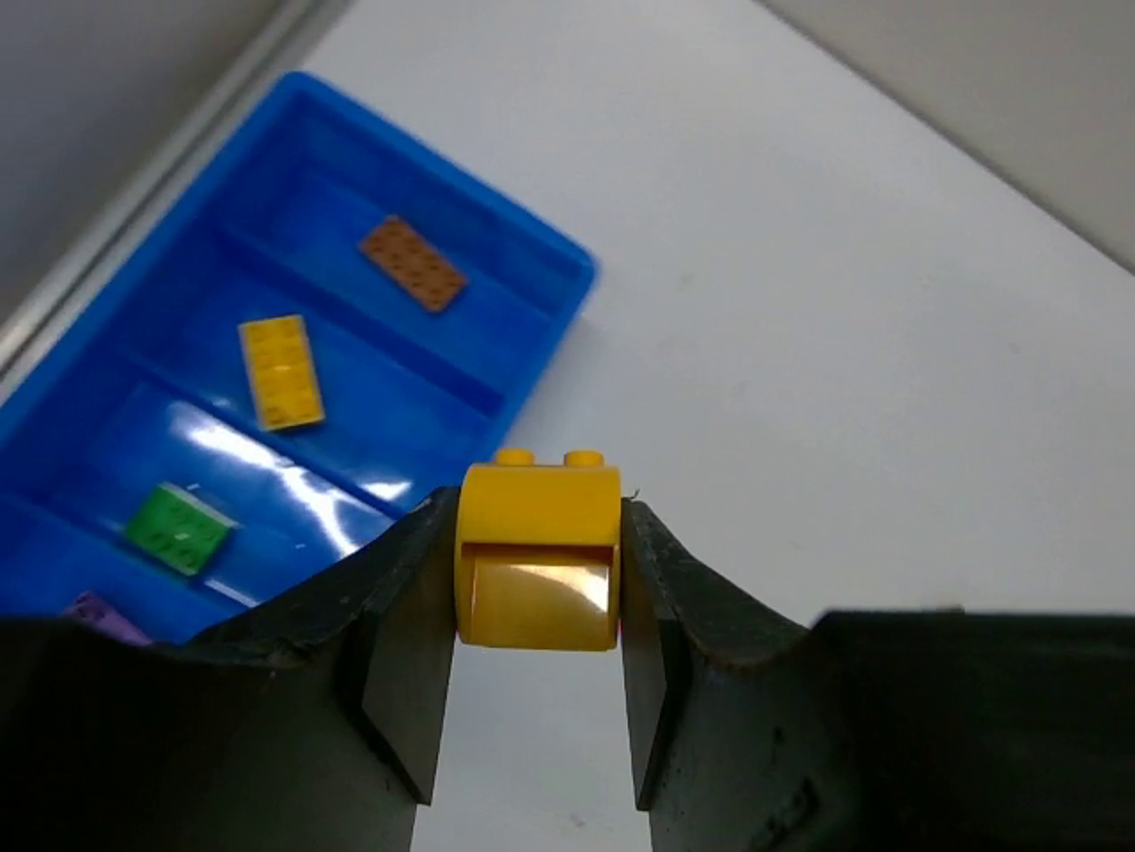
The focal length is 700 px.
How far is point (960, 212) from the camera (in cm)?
58.8
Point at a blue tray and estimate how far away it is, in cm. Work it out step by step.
Position in the image: (135, 403)
Edges: (104, 597), (464, 174)
Size in pixels = √((464 - 104)² + (597 - 174)²) = 555 px
Real size ≈ 29.4 cm
Depth = focal length · real size / size in pixels = 700 · 29.4 / 555 = 37.1 cm
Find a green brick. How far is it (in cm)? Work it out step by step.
Position in the image: (174, 528)
Edges: (142, 507), (213, 551)
Size in pixels = √((213 - 142)² + (551 - 507)²) = 84 px
Real size ≈ 4.3 cm
Depth = focal length · real size / size in pixels = 700 · 4.3 / 84 = 35.8 cm
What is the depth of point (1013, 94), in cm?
55.0
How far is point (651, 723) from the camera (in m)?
0.085
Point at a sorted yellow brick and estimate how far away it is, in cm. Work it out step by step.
Position in the image: (277, 354)
Edges: (269, 317), (292, 425)
Size in pixels = √((292 - 269)² + (425 - 317)²) = 110 px
Real size ≈ 6.2 cm
Depth = focal length · real size / size in pixels = 700 · 6.2 / 110 = 39.5 cm
